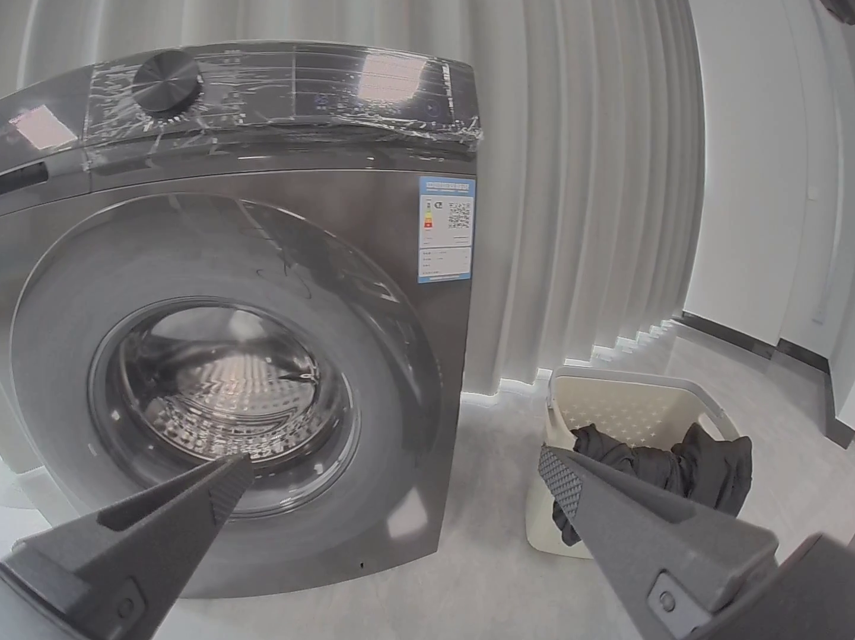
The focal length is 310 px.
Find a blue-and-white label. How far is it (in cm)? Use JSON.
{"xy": [446, 198], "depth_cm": 30.3}
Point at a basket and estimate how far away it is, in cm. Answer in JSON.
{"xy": [644, 410], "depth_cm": 56.4}
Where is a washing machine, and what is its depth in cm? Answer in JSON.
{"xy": [217, 249], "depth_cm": 22.3}
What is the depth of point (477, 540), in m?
0.565
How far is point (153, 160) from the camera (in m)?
0.205
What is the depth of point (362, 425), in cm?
32.8
